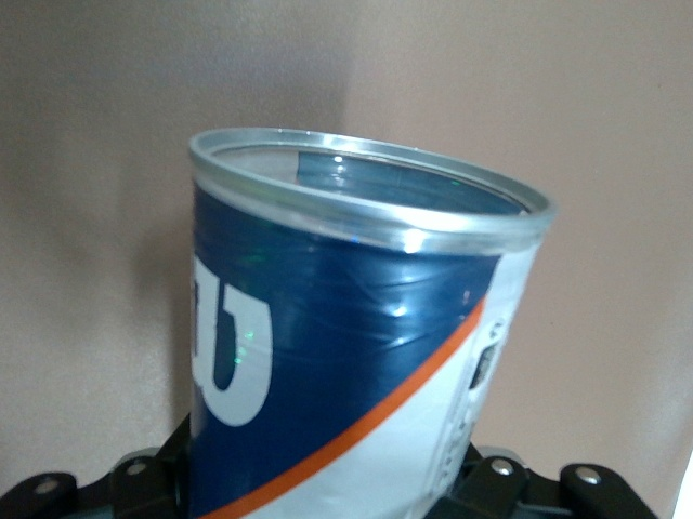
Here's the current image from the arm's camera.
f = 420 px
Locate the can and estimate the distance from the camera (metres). (357, 325), 0.085 m
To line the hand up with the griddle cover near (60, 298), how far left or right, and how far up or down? Can't see any griddle cover
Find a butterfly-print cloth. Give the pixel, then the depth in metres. Not in the image
